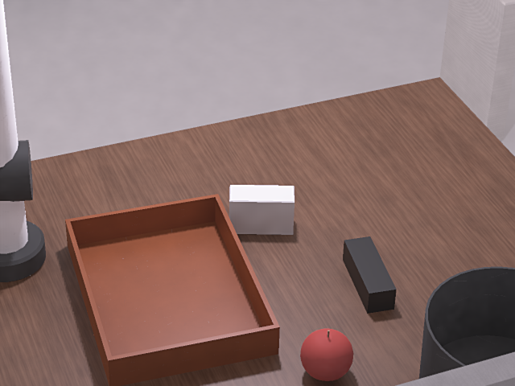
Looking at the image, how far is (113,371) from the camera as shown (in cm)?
160.0

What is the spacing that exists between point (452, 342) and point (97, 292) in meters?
0.470

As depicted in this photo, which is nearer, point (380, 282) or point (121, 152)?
point (380, 282)

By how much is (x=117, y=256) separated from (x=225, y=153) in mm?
291

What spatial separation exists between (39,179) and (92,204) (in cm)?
10.3

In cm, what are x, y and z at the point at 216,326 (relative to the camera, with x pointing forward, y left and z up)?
(170.2, 5.3, -17.3)

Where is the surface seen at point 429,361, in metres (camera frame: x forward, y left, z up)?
(1.557, -0.203, -0.199)

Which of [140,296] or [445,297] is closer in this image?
[445,297]

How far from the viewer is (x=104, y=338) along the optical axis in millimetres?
1619

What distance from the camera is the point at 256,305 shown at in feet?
5.636

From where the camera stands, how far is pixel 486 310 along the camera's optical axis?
1672 mm

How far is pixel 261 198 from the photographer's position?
1.829m

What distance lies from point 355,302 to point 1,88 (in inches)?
21.16

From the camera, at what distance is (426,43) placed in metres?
4.055

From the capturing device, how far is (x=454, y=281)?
162.3 cm

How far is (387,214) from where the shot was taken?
190.3cm

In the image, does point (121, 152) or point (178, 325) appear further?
point (121, 152)
